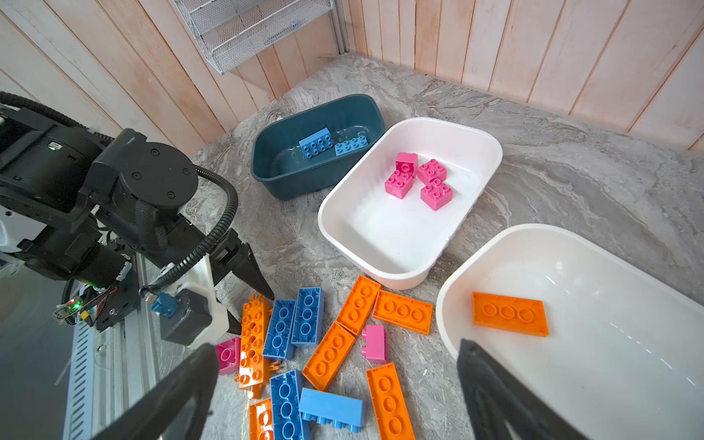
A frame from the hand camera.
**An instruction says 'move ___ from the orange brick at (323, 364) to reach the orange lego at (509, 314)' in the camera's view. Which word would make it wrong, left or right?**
left

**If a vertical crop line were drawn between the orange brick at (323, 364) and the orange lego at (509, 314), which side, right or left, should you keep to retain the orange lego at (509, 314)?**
right

